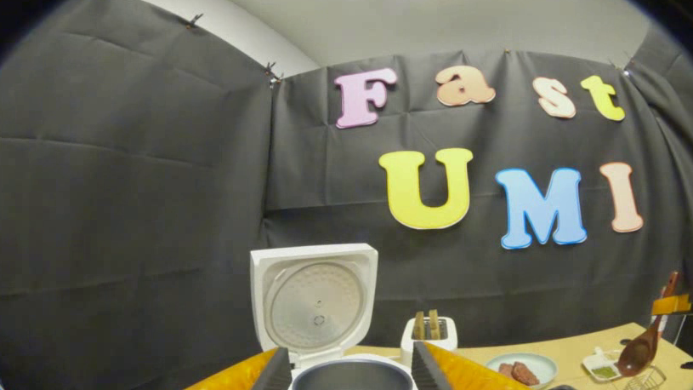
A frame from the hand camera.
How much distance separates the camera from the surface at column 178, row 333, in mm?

Roughly 649mm from the viewpoint.

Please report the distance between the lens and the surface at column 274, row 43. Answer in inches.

It's roughly 99in from the lens.

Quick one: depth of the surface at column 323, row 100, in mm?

1256mm from the camera.

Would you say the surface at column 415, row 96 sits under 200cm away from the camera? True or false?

true

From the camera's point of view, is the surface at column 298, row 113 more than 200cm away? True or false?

false

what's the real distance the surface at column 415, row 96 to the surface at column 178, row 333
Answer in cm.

Estimated: 137cm.

